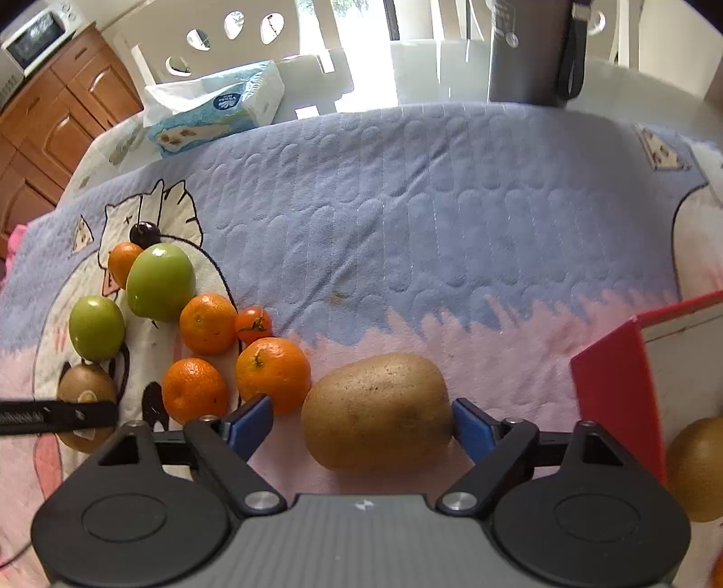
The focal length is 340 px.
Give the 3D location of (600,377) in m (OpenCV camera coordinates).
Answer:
(0.107, 0.025, 0.122)

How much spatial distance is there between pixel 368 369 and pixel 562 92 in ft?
0.892

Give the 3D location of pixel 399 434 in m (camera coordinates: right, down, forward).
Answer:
(0.013, 0.039, 0.111)

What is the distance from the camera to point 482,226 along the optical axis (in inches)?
7.29

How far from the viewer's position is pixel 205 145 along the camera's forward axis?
25.3 centimetres

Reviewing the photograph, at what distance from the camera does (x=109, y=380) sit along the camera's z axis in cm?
19.2

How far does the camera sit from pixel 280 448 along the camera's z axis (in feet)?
0.548

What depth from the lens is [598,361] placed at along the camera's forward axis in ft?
0.403

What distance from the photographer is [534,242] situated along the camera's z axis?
17.7 cm

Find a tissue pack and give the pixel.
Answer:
[217,109]

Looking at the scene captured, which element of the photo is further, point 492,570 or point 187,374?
point 187,374

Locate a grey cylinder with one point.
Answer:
[529, 50]

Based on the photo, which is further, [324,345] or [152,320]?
[152,320]

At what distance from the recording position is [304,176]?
221 mm

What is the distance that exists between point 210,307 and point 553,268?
19.7 centimetres

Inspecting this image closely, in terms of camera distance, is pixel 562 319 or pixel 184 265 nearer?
pixel 562 319

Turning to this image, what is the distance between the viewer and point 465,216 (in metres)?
0.189

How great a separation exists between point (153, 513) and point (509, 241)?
7.89 inches

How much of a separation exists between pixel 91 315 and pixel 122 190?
165mm

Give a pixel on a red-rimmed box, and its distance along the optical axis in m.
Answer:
[619,385], 0.105 m
